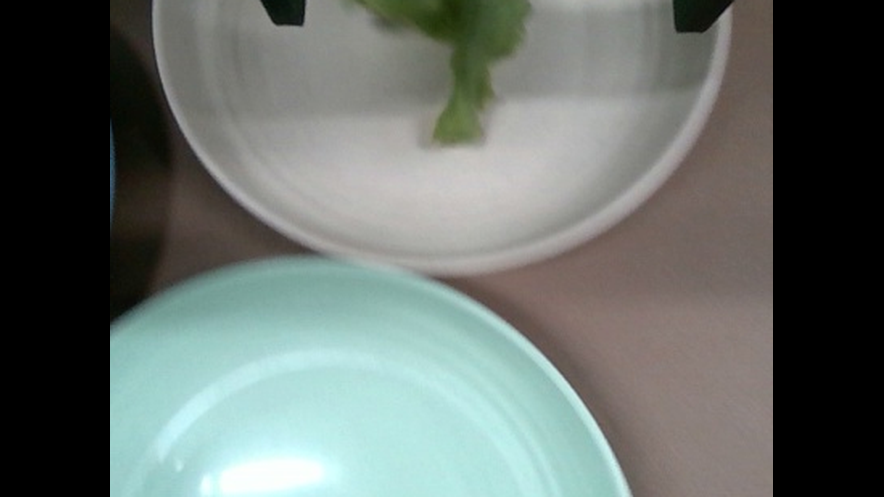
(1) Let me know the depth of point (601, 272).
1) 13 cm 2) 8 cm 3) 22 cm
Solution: 3)
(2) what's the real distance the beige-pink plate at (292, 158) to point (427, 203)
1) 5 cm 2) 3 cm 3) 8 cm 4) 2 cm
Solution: 1)
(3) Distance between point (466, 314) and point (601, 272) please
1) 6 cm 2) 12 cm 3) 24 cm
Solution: 1)
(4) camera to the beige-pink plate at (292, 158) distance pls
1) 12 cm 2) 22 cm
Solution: 2)
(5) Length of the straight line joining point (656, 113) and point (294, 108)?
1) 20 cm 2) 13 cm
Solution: 2)
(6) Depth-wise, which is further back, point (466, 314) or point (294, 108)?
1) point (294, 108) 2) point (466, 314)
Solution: 1)
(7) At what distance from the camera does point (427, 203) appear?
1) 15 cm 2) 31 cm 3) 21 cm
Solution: 3)
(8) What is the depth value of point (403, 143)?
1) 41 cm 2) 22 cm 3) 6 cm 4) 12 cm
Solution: 2)
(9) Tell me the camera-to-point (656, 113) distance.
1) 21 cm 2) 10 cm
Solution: 1)
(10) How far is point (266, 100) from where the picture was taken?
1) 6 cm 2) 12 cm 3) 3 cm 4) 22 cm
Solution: 4)
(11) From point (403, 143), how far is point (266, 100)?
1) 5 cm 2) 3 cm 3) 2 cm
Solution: 1)
